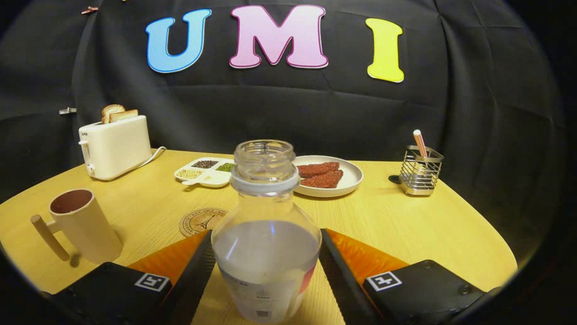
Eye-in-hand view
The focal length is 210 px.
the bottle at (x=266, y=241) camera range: 10.1 cm
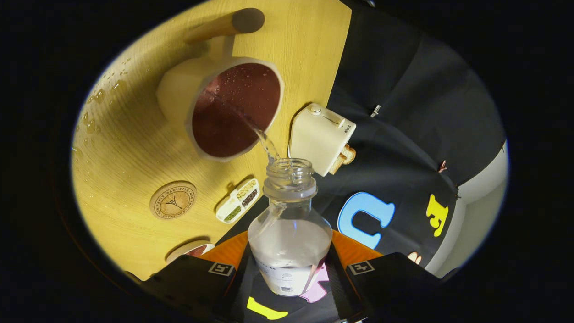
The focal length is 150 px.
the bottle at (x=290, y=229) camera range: 9.0 cm
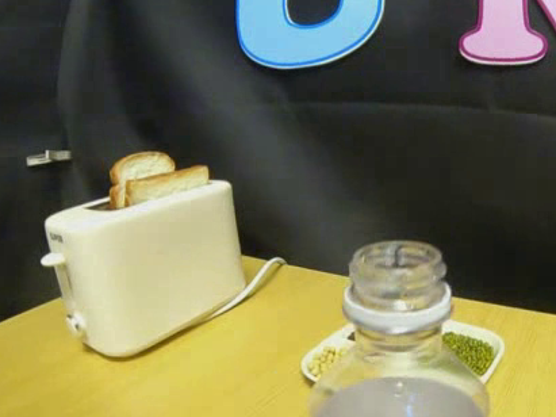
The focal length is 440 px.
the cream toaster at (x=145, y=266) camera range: 43.1 cm
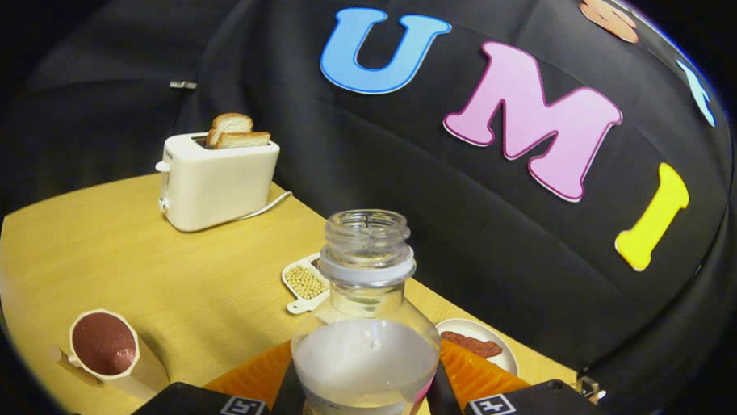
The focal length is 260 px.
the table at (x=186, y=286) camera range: 28.8 cm
